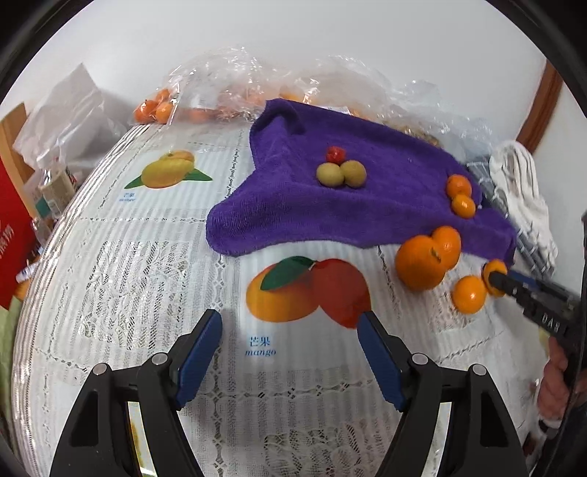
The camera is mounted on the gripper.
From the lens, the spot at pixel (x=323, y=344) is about 122 millimetres away.
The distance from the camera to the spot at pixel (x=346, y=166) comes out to 199 millimetres.
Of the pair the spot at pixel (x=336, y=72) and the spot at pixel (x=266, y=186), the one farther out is the spot at pixel (x=336, y=72).
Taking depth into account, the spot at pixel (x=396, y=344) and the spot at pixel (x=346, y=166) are 171 millimetres apart.
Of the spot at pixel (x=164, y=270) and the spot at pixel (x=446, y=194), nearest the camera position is the spot at pixel (x=164, y=270).
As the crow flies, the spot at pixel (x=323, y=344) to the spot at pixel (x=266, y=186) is 103 millimetres.
